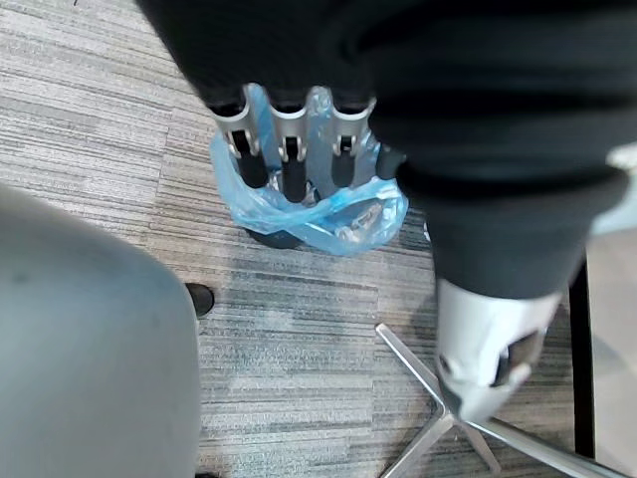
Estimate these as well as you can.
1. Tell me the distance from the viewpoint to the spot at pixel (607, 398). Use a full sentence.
From the lens, the spot at pixel (607, 398) is about 71.9 centimetres away.
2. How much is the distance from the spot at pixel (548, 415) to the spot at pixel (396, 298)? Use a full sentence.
A string stretched from the spot at pixel (548, 415) to the spot at pixel (396, 298) would measure 50.7 centimetres.
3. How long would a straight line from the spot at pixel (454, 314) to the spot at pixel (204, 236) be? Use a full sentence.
In the real scene, the spot at pixel (454, 314) and the spot at pixel (204, 236) are separated by 55.8 centimetres, point to point.
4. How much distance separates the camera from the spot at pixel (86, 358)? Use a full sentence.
The distance from the camera to the spot at pixel (86, 358) is 7.7 centimetres.
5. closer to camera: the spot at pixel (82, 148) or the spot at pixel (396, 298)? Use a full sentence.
In the depth comparison of the spot at pixel (82, 148) and the spot at pixel (396, 298), the closer one is the spot at pixel (82, 148).
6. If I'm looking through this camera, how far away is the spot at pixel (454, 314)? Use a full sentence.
The z-distance from the camera to the spot at pixel (454, 314) is 6.6 centimetres.
